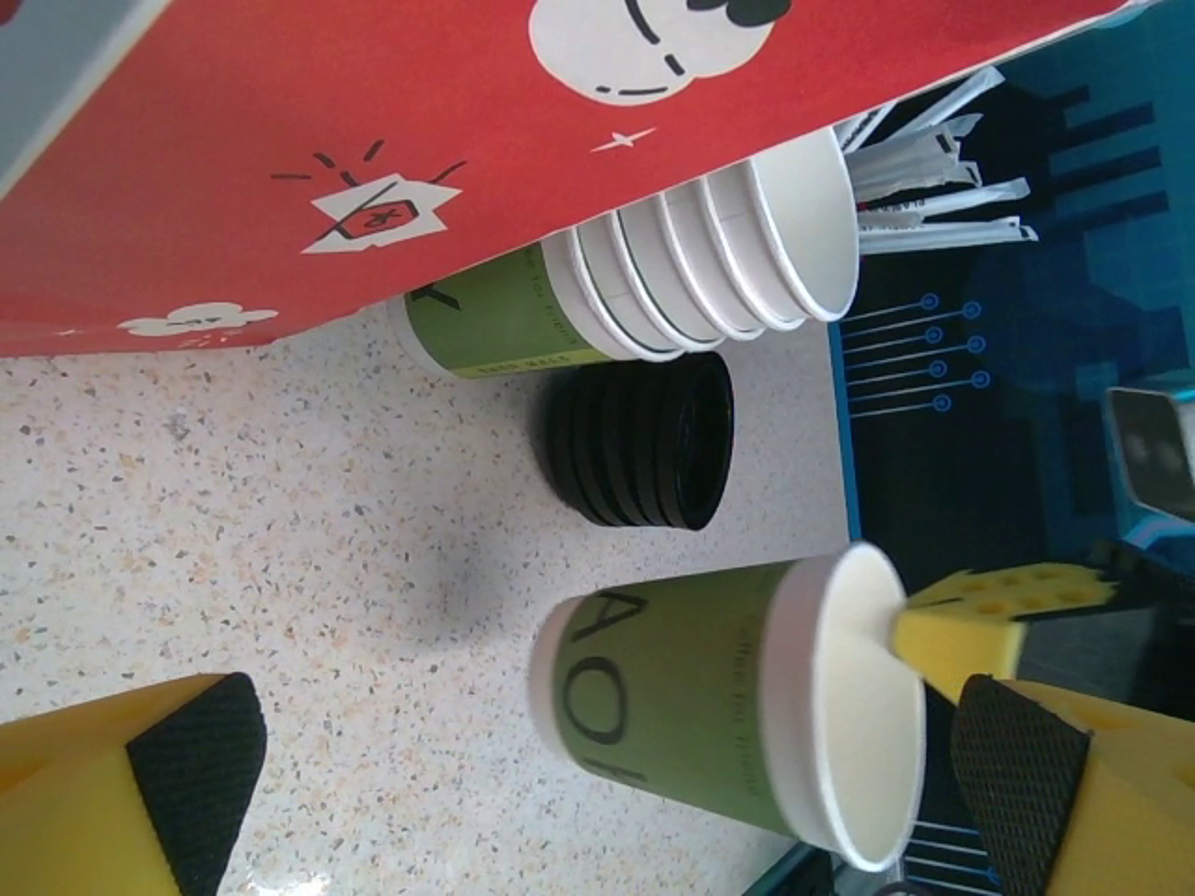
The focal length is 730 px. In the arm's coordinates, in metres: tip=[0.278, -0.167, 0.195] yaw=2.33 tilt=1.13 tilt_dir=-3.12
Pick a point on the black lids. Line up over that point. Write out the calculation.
Black lids: at (639, 443)
Spot straight below the gripper: (62, 668)
Offset right in the image ≈ 0.188 m
Offset up in the image ≈ 0.097 m
Image right, in the arm's axes = (cos(yaw), sin(yaw)) = (cos(2.33), sin(2.33)) = (-0.688, 0.725)
Image up, in the arm's axes = (-sin(yaw), cos(yaw)) = (-0.725, -0.688)
Move = offset right · image right + offset up · image up = 0.188 · (-0.688, 0.725) + 0.097 · (-0.725, -0.688) = (-0.200, 0.070) m
Goal = tip + move = (0.278, -0.167) + (-0.200, 0.070) = (0.078, -0.097) m
Length of the move = √((-0.200)² + 0.070²) = 0.212 m
Lined up to begin with (within 0.02 m)? 0.212 ≥ 0.02, so no
